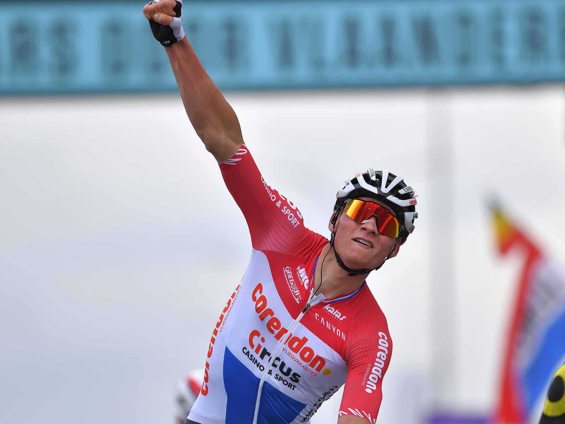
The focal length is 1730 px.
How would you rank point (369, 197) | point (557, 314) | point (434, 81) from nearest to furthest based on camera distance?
point (369, 197), point (434, 81), point (557, 314)

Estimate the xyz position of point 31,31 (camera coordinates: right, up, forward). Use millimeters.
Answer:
(-3907, 2806, 26940)

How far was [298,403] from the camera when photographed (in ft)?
32.8

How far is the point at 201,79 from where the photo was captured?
29.3ft

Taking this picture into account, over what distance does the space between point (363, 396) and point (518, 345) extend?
97.2ft

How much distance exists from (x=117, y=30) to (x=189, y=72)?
18458 millimetres

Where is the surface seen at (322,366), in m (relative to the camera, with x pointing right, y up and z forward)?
(0.22, -0.87, 9.76)

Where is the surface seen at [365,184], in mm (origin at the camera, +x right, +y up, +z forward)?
(479, 155, 9904)

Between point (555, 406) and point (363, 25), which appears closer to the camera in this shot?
point (555, 406)

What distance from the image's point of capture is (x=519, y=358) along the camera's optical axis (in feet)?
126

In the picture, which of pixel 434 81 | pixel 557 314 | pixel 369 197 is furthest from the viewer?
pixel 557 314

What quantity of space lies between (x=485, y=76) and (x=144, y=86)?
535cm

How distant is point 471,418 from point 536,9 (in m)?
28.4

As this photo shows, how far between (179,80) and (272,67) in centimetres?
1839

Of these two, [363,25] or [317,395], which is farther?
[363,25]

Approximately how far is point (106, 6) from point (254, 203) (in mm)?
18052

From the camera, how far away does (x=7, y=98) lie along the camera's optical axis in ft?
90.3

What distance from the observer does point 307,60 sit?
27.3 metres

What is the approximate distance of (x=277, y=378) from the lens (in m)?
9.89

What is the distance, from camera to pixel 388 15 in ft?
88.6

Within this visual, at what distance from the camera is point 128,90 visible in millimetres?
27433

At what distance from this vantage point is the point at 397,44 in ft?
88.5

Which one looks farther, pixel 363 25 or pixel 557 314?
pixel 557 314
